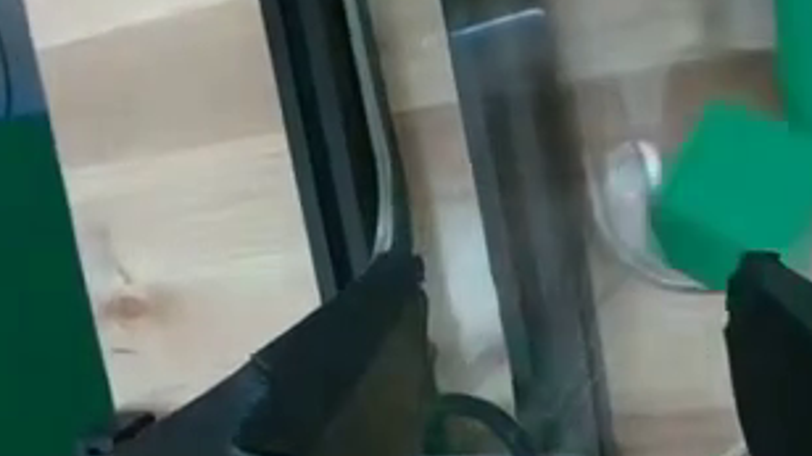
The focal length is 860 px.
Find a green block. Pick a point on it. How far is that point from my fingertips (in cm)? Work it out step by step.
Where the fingertips would meet: pixel (579, 289), depth ~ 11.0 cm
Green block: pixel (747, 180), depth ~ 19.2 cm
Forward = object depth - fingertip depth = 19.2 - 11.0 = 8.2 cm
Right of the fingertips ~ 4.6 cm
Down from the fingertips ~ -1.0 cm
Total distance = sqrt(forward**2 + right**2 + down**2) = sqrt(8.2**2 + 4.6**2 + (-1.0)**2) = 9.5 cm
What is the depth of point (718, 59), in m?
0.21
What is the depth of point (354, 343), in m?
0.08
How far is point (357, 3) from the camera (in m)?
0.24
